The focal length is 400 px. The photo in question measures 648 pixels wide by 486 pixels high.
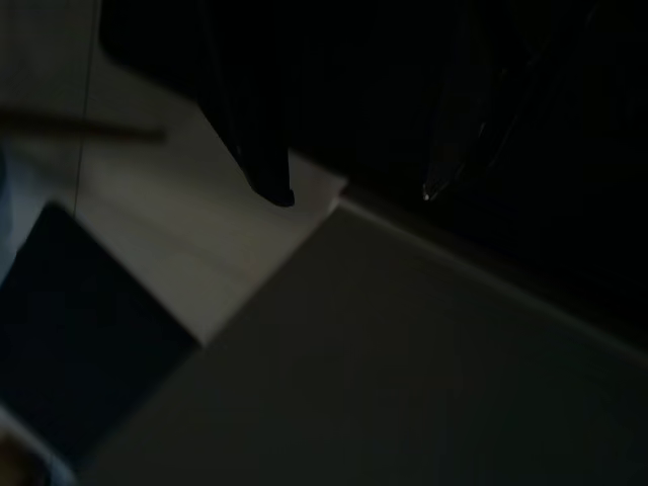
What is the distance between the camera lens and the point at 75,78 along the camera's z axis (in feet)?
2.700

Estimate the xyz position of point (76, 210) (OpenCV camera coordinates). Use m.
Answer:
(-0.577, -0.099, 0.940)

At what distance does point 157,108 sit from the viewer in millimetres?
785

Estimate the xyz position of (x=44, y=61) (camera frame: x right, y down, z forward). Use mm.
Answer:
(-578, -394, 832)

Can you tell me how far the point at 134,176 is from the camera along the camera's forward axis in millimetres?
854

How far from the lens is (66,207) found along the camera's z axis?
0.948 metres

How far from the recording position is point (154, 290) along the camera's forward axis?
3.104 feet

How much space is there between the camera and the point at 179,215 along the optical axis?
2.784 ft

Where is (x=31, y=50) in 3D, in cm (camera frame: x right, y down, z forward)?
(-60.3, -41.7, 83.3)

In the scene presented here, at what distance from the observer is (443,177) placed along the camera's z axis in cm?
9.6

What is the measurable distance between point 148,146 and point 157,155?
0.086ft

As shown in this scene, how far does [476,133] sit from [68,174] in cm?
104.3

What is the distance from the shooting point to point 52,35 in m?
0.808

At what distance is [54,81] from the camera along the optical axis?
84.0 cm

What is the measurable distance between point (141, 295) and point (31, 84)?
50.6 centimetres
